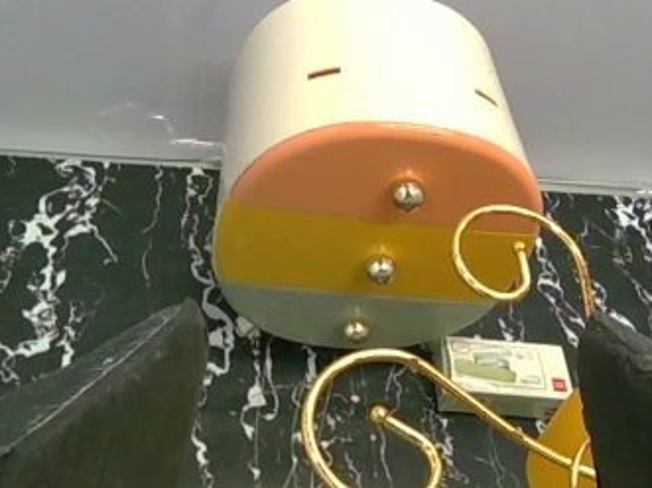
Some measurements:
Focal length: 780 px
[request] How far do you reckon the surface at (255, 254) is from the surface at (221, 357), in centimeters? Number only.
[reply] 13.1
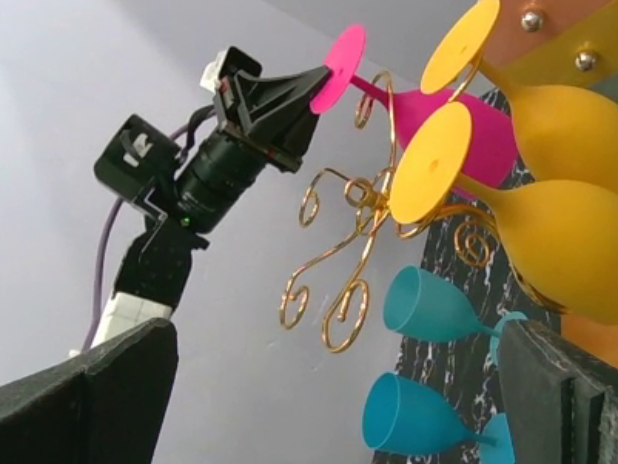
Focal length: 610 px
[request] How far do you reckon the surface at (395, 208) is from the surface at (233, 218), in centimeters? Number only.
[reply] 64.2
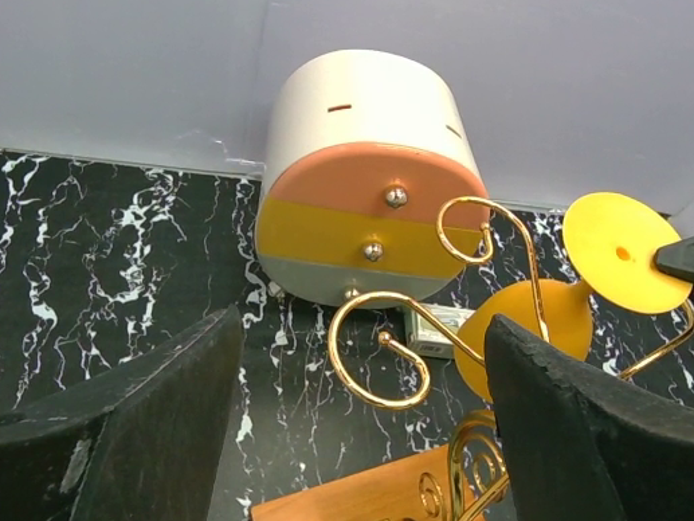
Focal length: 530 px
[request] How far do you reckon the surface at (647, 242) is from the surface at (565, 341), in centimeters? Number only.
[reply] 8.3
